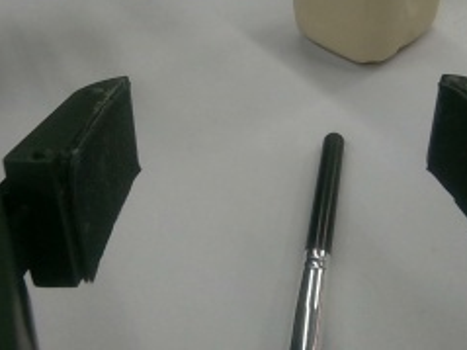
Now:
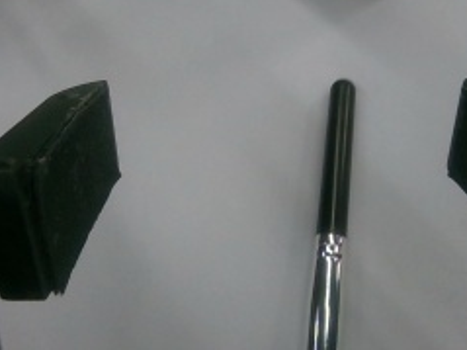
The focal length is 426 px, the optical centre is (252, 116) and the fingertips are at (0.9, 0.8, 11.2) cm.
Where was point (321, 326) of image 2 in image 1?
[303, 325]
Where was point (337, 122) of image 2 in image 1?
[327, 164]
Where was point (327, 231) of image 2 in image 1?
[313, 247]
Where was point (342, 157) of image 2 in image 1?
[331, 189]
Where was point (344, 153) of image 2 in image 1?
[332, 187]
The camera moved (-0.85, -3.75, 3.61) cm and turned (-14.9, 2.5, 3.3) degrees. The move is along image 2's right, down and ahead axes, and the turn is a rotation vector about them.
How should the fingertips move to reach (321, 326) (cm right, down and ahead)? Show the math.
Same point in image 1: (303, 325)
Lens distortion: small
Without the rotation = (303, 325) rotated by (14.9, -2.5, -3.3) degrees = (289, 198)
Parallax in y = 198 − 326 = -128 px
Pixels from centre = 198 − 116 = 82 px
Depth = (focal length × move down − pixels from centre × move ahead) ÷ parallax = (426 × (-3.75) − 82 × 3.61) ÷ (-128) = (-1597.5 − 296.02) ÷ (-128) = -1893.52 ÷ (-128) = 14.8 cm
Right of the camera = (x − centre x) × depth ÷ focal length = (321 − 252) × 14.8 ÷ 426 = 2.4 cm
Down from the camera = (y − centre y) × depth ÷ focal length = (326 − 116) × 14.8 ÷ 426 = 7.3 cm
Offset = (right, down, depth) − fingertips = (2.4, 7.3, 14.8) − (0.9, 0.8, 11.2) = (1.5, 6.5, 3.6) cm
Would the fingertips close on that exact spot? no
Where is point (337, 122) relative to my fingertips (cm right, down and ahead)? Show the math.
Same point in image 1: (327, 164)
Lens distortion: small
Without the rotation = (327, 164) rotated by (14.9, -2.5, -3.3) degrees = (308, 49)
Parallax in y = 49 − 122 = -73 px
Pixels from centre = 49 − 116 = -67 px
Depth = (focal length × move down − pixels from centre × move ahead) ÷ parallax = (426 × (-3.75) − (-67) × 3.61) ÷ (-73) = (-1597.5 − (-241.87)) ÷ (-73) = -1355.63 ÷ (-73) = 18.6 cm
Right of the camera = (x − centre x) × depth ÷ focal length = (337 − 252) × 18.6 ÷ 426 = 3.7 cm
Down from the camera = (y − centre y) × depth ÷ focal length = (122 − 116) × 18.6 ÷ 426 = 0.3 cm
Offset = (right, down, depth) − fingertips = (3.7, 0.3, 18.6) − (0.9, 0.8, 11.2) = (2.8, -0.5, 7.4) cm
Would the fingertips close on that exact spot? no
